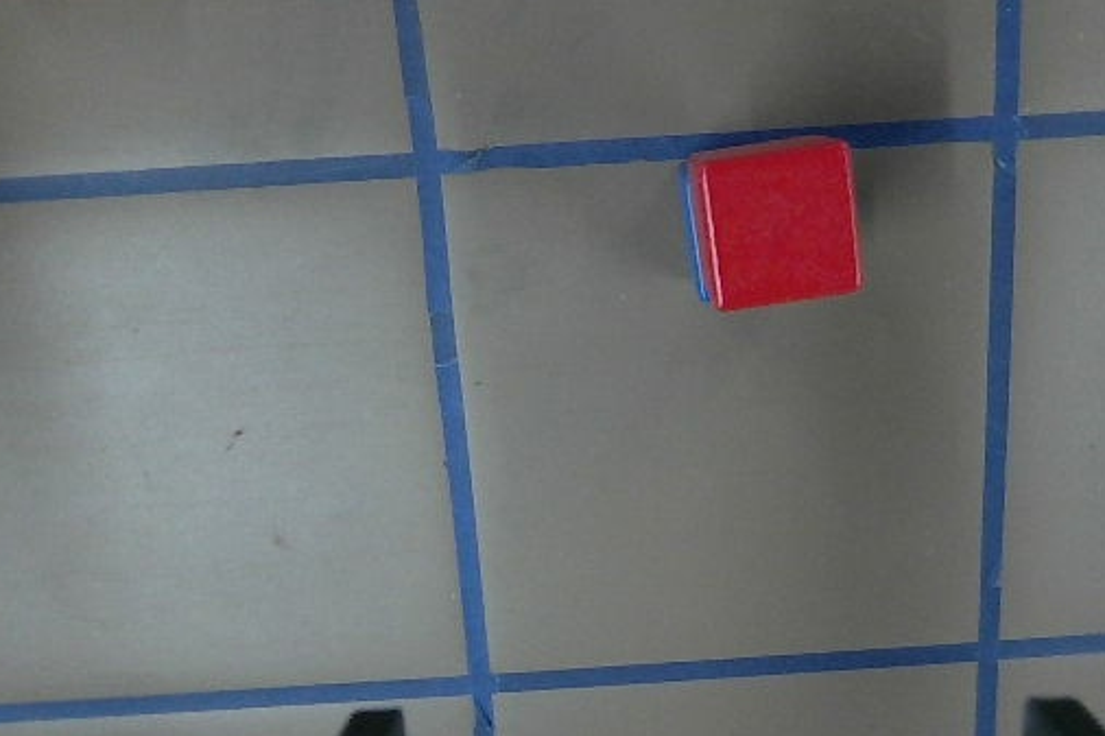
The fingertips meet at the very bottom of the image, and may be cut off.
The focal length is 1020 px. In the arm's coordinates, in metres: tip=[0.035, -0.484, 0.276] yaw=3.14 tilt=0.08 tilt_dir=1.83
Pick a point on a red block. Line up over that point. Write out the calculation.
Red block: pixel (771, 208)
Going straight down, the gripper lands at: (649, 374)
Error right in the image ~ 0.044 m
Error up in the image ~ 0.072 m
Image right, in the arm's axes = (cos(yaw), sin(yaw)) = (cos(3.14), sin(3.14)) = (-1.000, 0.002)
Image up, in the arm's axes = (-sin(yaw), cos(yaw)) = (-0.002, -1.000)
Move = error right * image right + error up * image up = 0.044 * (-1.000, 0.002) + 0.072 * (-0.002, -1.000) = (-0.044, -0.072) m
Target = tip + move = (0.035, -0.484) + (-0.044, -0.072) = (-0.009, -0.556) m
Distance to move = sqrt((-0.044)**2 + (-0.072)**2) = 0.084 m
Already lined up (within 0.02 m)? 0.084 >= 0.02, so no
